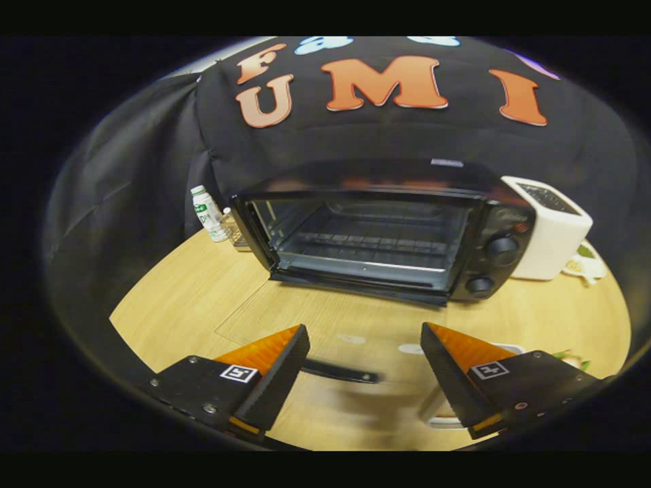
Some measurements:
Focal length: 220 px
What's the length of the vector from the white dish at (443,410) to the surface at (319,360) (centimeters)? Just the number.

16.7

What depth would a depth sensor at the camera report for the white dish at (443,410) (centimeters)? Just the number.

14.5

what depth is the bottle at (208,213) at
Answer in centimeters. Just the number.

59.1

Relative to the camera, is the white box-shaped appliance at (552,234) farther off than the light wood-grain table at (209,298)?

nope

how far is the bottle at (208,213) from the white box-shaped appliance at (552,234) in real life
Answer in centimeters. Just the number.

76.7

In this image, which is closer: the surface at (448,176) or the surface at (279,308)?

surface at (448,176)

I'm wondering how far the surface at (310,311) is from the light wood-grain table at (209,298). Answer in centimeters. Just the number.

23.5

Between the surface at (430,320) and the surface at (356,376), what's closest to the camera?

surface at (356,376)

